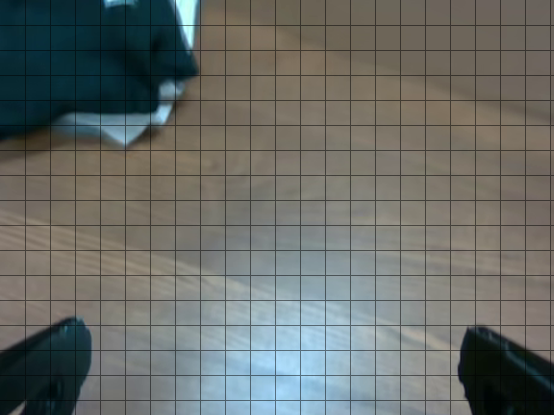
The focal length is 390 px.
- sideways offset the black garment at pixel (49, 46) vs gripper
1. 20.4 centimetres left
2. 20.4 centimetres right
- 1.
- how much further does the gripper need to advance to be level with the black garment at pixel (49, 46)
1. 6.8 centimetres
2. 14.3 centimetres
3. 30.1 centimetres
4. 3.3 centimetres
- 3.
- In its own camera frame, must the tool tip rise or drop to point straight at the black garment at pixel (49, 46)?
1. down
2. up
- 2.
